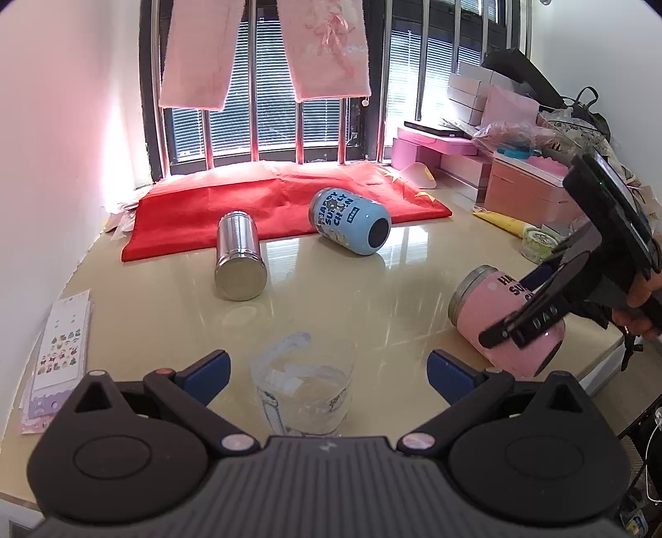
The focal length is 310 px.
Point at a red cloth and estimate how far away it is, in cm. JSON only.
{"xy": [180, 213], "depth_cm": 55.8}
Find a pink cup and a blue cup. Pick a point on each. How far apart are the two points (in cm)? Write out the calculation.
Pink cup: pixel (488, 294), depth ≈ 26.7 cm
Blue cup: pixel (357, 223), depth ≈ 42.8 cm
Offset in the image plane ≈ 14.4 cm
Depth offset = 42.8 - 26.7 = 16.1 cm
Total distance = √(offset in the image plane² + depth offset²) = √(14.4² + 16.1²) = 21.6 cm
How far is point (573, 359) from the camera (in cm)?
28.4
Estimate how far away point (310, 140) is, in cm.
89.8
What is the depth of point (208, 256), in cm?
47.1
